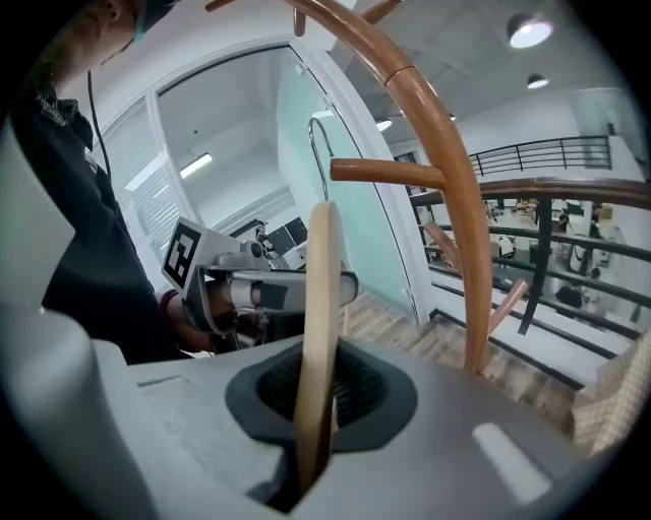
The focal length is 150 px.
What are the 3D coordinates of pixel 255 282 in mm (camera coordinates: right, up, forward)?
(-56, -19, 115)

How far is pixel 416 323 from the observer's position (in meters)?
1.228

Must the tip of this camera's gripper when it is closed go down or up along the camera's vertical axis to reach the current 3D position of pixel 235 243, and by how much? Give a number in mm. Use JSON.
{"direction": "up", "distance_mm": 70}

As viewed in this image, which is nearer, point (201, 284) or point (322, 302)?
point (322, 302)

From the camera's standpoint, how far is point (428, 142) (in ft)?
0.277

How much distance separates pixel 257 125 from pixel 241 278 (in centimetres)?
385.5

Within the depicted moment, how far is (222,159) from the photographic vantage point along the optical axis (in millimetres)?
2811

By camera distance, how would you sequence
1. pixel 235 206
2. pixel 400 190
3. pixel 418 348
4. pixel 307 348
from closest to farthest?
pixel 307 348 → pixel 400 190 → pixel 418 348 → pixel 235 206

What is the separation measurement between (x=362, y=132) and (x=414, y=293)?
3.770 feet

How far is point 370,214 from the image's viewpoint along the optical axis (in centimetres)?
106.4

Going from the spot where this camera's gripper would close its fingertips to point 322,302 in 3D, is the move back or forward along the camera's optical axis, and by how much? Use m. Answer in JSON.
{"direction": "back", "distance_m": 0.029}

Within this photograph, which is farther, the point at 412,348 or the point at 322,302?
the point at 412,348

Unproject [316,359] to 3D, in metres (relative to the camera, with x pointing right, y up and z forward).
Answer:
(-0.005, -0.051, 0.071)

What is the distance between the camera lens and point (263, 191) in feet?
11.266

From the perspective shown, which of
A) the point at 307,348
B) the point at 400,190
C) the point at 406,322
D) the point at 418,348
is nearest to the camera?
the point at 307,348

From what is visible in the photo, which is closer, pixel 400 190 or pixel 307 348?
pixel 307 348

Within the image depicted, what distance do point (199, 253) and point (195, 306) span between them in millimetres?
42

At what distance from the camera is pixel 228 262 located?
0.119 meters

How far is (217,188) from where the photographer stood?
3.082 m

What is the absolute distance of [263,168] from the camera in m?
3.296

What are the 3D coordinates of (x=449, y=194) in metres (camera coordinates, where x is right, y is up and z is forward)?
(0.095, 0.051, 0.096)

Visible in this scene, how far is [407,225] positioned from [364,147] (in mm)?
544

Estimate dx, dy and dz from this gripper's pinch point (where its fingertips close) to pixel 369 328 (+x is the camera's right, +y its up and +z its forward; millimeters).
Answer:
(453, -660, 1366)

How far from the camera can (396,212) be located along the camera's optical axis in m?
0.878

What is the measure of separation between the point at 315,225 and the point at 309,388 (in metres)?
0.092

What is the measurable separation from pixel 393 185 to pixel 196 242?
3.214ft

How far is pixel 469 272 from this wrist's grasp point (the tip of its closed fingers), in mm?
148
